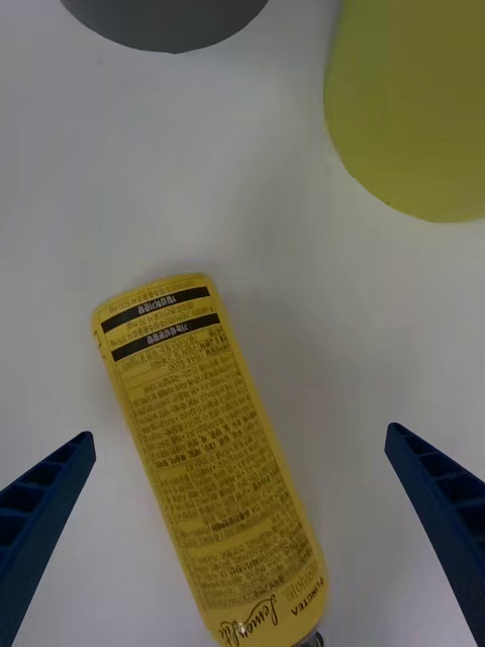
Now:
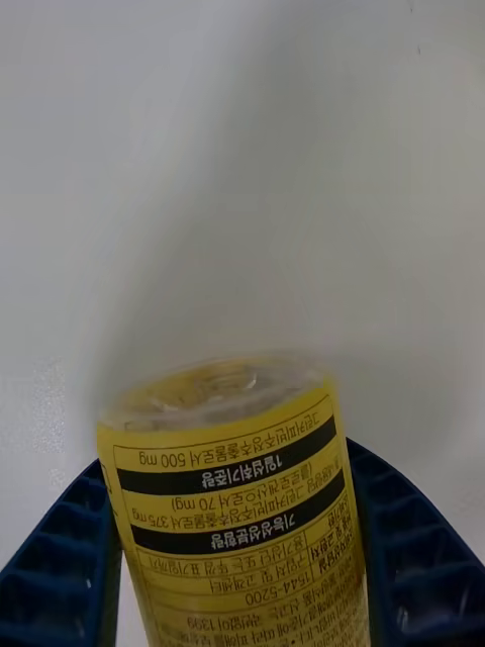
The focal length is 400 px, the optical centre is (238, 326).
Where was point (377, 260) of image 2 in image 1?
[266, 237]
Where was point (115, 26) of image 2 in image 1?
[112, 129]
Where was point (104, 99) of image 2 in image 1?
[107, 164]
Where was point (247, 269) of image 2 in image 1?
[190, 247]
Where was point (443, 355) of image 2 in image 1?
[313, 290]
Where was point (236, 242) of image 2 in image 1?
[183, 232]
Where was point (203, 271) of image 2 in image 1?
[165, 250]
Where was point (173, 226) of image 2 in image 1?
[146, 227]
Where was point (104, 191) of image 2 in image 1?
[107, 210]
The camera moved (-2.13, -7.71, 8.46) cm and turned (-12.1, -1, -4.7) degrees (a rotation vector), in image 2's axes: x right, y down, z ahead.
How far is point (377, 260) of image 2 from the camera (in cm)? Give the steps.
Same point in image 1: (266, 237)
Lens distortion: small
Corrected for the turn = (266, 237) rotated by (12.1, 1, 4.7) degrees = (287, 146)
Disparity in y = 146 - 260 = -114 px
Pixels from centre = 146 - 326 = -180 px
Depth = (focal length · move down - pixels from centre · move ahead) / disparity = (400 · (-7.71) - (-180) · 8.46) / (-114) = (-3084 - (-1522.8)) / (-114) = -1561.2 / (-114) = 13.7 cm
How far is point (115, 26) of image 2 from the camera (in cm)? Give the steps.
Same point in image 1: (112, 129)
Lens distortion: too large to triangulate
Depth by eye ≈ 12.5 cm
